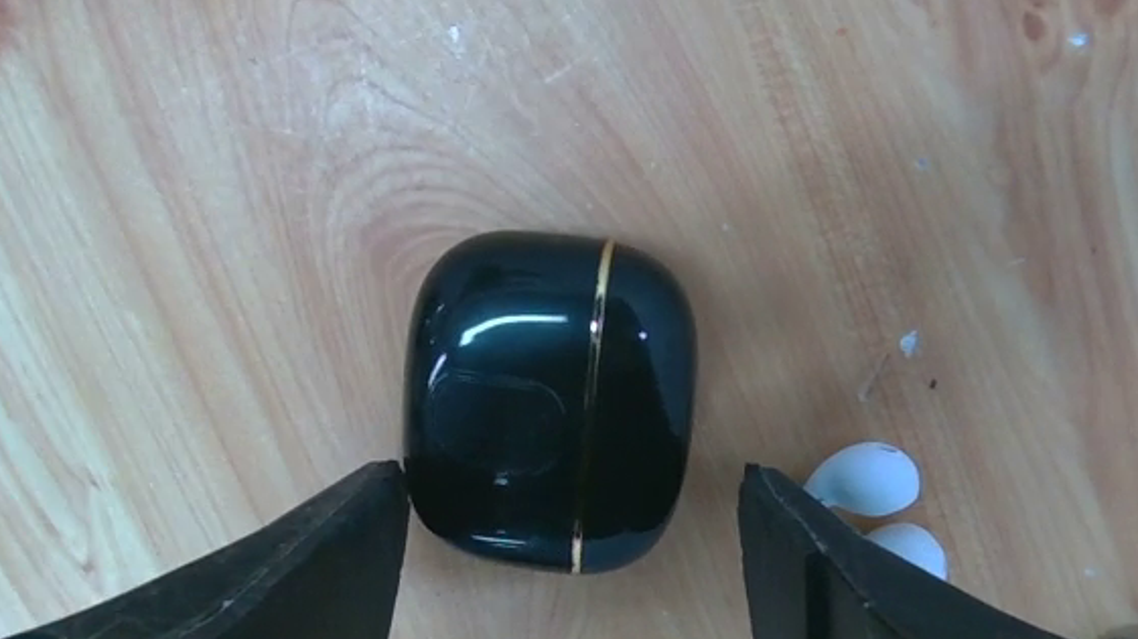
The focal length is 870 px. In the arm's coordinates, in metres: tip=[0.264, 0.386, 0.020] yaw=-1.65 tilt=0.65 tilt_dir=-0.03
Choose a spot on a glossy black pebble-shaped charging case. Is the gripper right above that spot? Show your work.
Glossy black pebble-shaped charging case: at (554, 323)
Spot straight below the gripper: (567, 485)
Offset right in the picture ≈ 0.001 m
Offset up in the picture ≈ 0.030 m
Picture right, in the arm's axes = (cos(yaw), sin(yaw)) = (cos(-1.65), sin(-1.65)) = (-0.079, -0.997)
Picture up, in the arm's axes = (-sin(yaw), cos(yaw)) = (0.997, -0.079)
Move = offset right * picture right + offset up * picture up = 0.001 * (-0.079, -0.997) + 0.030 * (0.997, -0.079) = (0.030, -0.003) m
New position = tip + move = (0.264, 0.386) + (0.030, -0.003) = (0.294, 0.383) m
Length of the move = sqrt(0.030^2 + (-0.003)^2) = 0.030 m
Lined up (within 0.02 m)? 0.030 >= 0.02, so no
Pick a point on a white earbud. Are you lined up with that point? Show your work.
White earbud: at (865, 481)
Spot straight below the gripper: (567, 485)
Offset right in the picture ≈ 0.049 m
Offset up in the picture ≈ 0.003 m
Picture right, in the arm's axes = (cos(yaw), sin(yaw)) = (cos(-1.65), sin(-1.65)) = (-0.079, -0.997)
Picture up, in the arm's axes = (-sin(yaw), cos(yaw)) = (0.997, -0.079)
Move = offset right * picture right + offset up * picture up = 0.049 * (-0.079, -0.997) + 0.003 * (0.997, -0.079) = (-0.001, -0.049) m
New position = tip + move = (0.264, 0.386) + (-0.001, -0.049) = (0.263, 0.337) m
Length of the move = sqrt((-0.001)^2 + (-0.049)^2) = 0.049 m
Lined up (within 0.02 m)? 0.049 >= 0.02, so no
